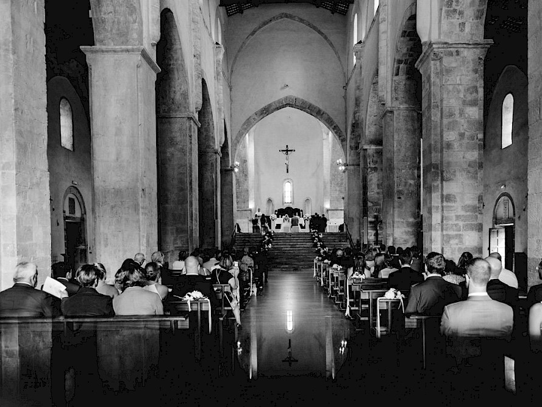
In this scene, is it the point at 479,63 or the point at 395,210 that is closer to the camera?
the point at 479,63

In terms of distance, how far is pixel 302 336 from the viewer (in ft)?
21.2

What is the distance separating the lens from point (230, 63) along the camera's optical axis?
92.4ft

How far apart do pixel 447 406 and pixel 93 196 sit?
27.1ft

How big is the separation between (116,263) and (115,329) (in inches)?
217

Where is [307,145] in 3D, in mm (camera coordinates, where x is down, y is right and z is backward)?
(-4588, 2900, -44835)

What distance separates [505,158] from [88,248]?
14277 mm

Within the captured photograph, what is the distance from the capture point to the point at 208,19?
21.7m

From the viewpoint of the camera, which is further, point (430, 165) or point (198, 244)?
point (198, 244)

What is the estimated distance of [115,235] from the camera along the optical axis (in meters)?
10.1

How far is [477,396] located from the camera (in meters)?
3.38

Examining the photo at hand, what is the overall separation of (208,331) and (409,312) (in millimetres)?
2587

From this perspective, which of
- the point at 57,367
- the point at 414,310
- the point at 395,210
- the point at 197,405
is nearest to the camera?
the point at 197,405

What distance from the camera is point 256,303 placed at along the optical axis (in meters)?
12.4

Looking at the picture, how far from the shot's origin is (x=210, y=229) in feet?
72.5

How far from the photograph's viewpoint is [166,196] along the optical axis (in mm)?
15280

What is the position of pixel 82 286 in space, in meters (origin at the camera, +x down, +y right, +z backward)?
(0.76, -1.74, -5.24)

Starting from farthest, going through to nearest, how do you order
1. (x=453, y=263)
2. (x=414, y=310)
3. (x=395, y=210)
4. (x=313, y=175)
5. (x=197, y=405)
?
(x=313, y=175), (x=395, y=210), (x=453, y=263), (x=414, y=310), (x=197, y=405)

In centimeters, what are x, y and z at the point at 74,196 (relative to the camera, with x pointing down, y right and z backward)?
(-24, -645, -1873)

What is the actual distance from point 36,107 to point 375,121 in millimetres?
15946

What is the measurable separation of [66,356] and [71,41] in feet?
48.2

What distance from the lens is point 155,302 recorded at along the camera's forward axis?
208 inches

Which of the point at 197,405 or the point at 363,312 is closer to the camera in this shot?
the point at 197,405
